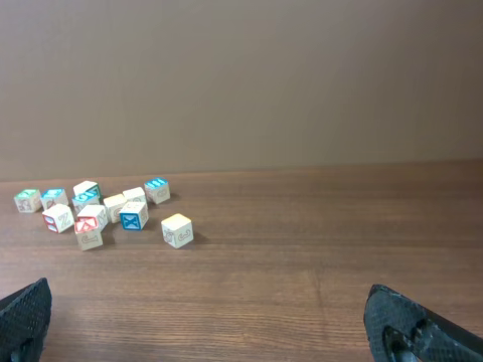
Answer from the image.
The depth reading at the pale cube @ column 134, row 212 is 457 millimeters.
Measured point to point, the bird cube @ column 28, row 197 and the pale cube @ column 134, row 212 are 211 millimeters apart.
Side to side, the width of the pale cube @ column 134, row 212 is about 38 millimeters.
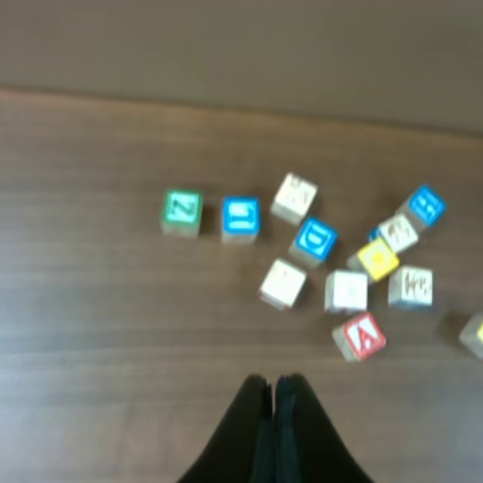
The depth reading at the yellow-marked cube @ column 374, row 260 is 386 millimeters.
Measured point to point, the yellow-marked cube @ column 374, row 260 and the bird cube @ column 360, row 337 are 69 millimeters apart.
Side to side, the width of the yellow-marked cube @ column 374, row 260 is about 33 millimeters.
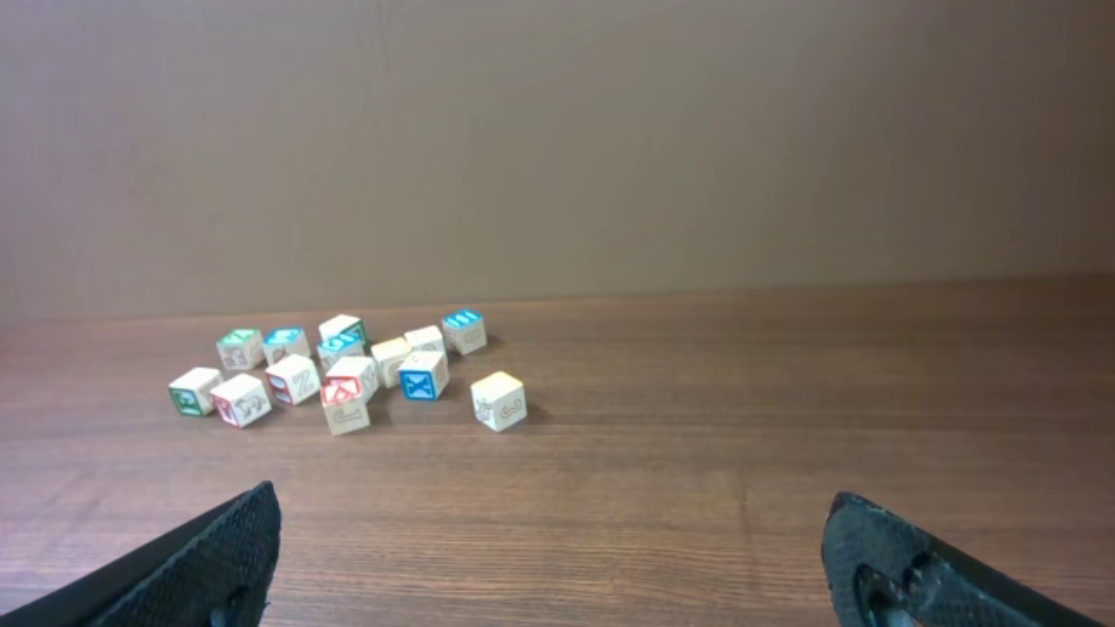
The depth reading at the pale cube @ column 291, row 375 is 473 millimeters.
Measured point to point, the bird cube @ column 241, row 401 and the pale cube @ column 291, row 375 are 42 millimeters apart.
